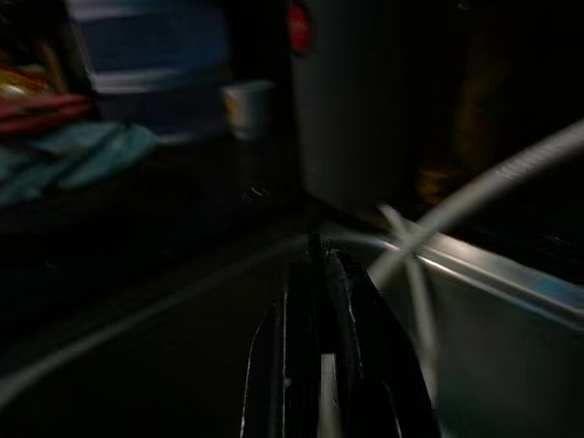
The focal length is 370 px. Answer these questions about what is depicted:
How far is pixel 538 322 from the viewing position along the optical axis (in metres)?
0.266

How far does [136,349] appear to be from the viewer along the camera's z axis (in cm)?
29.0

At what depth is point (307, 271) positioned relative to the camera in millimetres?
94

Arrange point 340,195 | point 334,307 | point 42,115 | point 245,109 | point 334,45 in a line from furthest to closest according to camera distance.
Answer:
1. point 245,109
2. point 42,115
3. point 340,195
4. point 334,45
5. point 334,307

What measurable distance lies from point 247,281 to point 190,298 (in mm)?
56

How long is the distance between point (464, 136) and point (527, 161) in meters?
0.137

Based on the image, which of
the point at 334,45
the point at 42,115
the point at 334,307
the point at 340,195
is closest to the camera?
the point at 334,307

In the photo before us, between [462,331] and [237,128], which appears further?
[237,128]

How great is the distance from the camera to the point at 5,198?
298 mm

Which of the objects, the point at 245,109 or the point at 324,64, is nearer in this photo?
the point at 324,64

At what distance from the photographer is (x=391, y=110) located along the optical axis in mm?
306

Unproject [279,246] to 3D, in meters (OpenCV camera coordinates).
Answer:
(-0.012, 0.033, 0.363)

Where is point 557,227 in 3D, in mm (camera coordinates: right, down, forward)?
(212, 12, 295)

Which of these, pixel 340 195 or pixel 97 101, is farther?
pixel 97 101

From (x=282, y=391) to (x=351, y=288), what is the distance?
0.088ft

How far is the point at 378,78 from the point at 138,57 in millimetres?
406

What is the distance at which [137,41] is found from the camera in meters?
0.534

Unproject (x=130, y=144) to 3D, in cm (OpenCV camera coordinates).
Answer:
(-15.8, -6.6, 35.9)

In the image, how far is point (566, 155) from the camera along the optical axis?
165 millimetres

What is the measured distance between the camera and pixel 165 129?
0.580 m

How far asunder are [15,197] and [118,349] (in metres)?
0.150

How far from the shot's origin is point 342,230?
14.98 inches

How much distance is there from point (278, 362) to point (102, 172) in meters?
0.318
